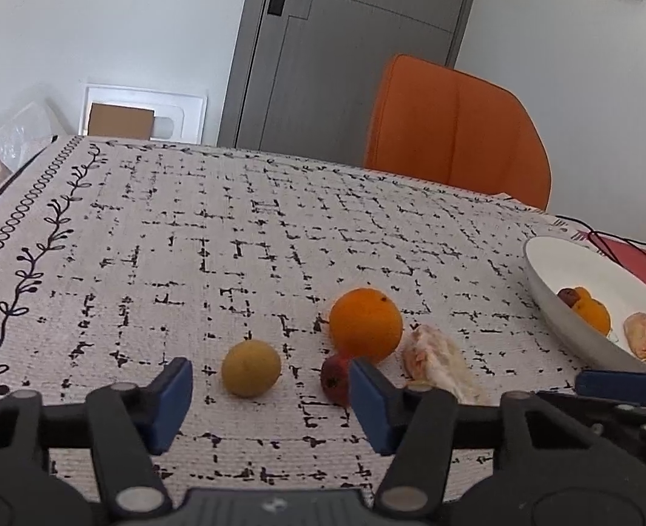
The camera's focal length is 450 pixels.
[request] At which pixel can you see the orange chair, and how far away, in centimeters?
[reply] x=455, y=134, 87.0 cm
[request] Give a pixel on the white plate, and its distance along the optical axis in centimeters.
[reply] x=555, y=305, 30.3 cm
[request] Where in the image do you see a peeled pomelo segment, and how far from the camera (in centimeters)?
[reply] x=437, y=367, 22.6 cm
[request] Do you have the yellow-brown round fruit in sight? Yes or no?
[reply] yes
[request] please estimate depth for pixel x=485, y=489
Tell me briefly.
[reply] Around 6.1 cm.
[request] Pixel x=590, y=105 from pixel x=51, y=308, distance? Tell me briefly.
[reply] They're about 132.5 cm apart.
